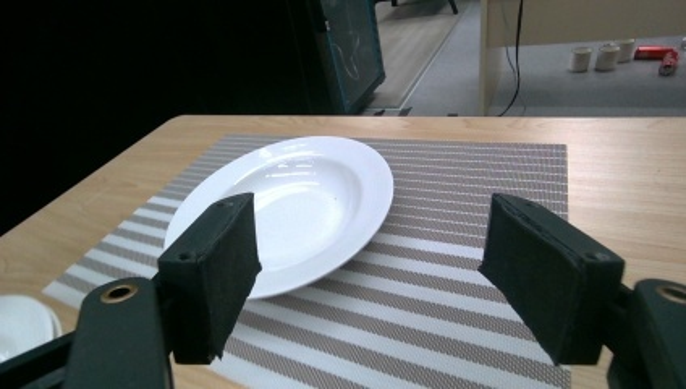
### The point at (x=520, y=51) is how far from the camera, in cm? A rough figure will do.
216 cm.

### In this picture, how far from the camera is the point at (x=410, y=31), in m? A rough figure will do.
Close to 2.90 m.

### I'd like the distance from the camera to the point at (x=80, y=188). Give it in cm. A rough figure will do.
52 cm.

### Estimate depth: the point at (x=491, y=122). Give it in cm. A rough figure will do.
It's about 41 cm away.

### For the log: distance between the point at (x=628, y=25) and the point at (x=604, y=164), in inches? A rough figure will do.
The distance is about 49 in.

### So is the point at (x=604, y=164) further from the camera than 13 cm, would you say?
Yes

